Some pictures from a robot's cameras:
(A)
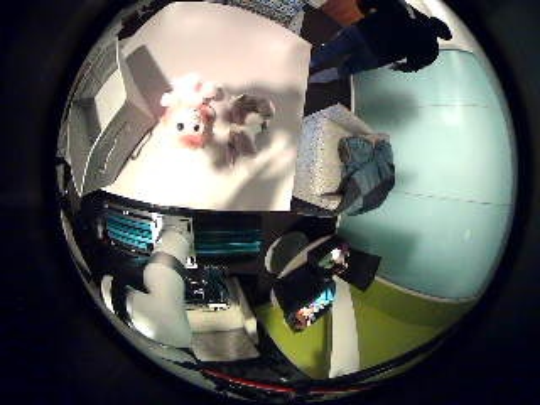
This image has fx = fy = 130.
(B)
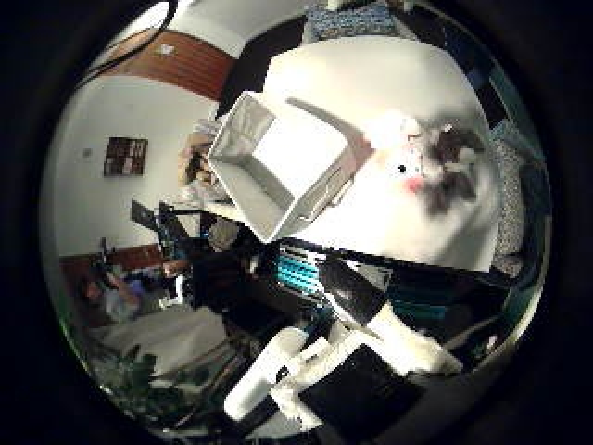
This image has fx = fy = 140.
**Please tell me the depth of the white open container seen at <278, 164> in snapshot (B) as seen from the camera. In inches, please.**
Depth: 16.6 inches.

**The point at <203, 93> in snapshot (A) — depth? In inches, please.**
Estimated at 9.0 inches.

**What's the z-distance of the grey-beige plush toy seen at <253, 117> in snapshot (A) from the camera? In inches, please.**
It's roughly 11.2 inches from the lens.

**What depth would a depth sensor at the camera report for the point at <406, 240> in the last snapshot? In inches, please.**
That's 10.7 inches.

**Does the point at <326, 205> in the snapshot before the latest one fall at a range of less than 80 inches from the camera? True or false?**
True

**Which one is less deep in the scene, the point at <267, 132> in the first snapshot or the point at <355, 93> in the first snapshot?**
Going with the point at <267, 132> in the first snapshot.

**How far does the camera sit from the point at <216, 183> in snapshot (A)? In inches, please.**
Roughly 12.4 inches from the viewpoint.

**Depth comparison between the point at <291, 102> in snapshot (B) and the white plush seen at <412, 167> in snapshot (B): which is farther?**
The point at <291, 102> in snapshot (B) is deeper.

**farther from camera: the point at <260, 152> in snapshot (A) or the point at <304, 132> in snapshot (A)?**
The point at <304, 132> in snapshot (A) is the more distant one.

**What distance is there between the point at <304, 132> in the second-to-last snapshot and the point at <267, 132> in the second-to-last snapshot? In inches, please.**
They're about 33.8 inches apart.

